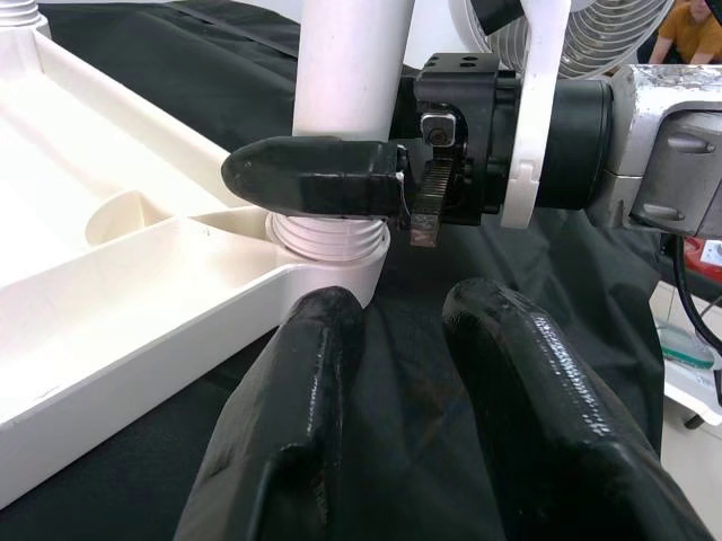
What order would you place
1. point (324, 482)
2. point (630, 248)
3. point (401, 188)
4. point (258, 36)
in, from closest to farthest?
point (324, 482), point (401, 188), point (630, 248), point (258, 36)

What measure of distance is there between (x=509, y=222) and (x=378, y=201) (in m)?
0.047

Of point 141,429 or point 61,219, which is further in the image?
point 61,219

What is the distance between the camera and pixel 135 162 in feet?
0.848

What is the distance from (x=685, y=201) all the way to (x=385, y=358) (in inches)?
5.17

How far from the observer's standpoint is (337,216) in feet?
0.503

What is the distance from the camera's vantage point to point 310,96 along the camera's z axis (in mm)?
162

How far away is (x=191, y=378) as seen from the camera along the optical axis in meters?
0.167

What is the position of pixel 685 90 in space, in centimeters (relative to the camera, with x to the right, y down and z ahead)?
(9.4, -5.2, 13.2)

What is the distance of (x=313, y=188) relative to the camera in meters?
0.148

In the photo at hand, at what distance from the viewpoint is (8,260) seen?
20.3 cm

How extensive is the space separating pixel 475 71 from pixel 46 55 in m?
0.330

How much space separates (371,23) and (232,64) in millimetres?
341

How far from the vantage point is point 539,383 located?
0.205ft

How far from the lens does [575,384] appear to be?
6.2 centimetres

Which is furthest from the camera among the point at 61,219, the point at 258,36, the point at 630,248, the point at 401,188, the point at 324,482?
the point at 258,36

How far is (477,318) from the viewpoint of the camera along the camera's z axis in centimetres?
8.1

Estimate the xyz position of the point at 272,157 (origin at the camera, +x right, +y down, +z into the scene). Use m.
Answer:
(-0.031, -0.037, 0.153)

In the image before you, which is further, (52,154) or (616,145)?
(52,154)

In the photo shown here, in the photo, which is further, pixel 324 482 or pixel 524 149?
pixel 524 149

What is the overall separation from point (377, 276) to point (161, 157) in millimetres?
147

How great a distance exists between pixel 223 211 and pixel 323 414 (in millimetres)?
160

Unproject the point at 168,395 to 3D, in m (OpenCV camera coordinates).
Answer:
(-0.069, 0.045, 0.162)
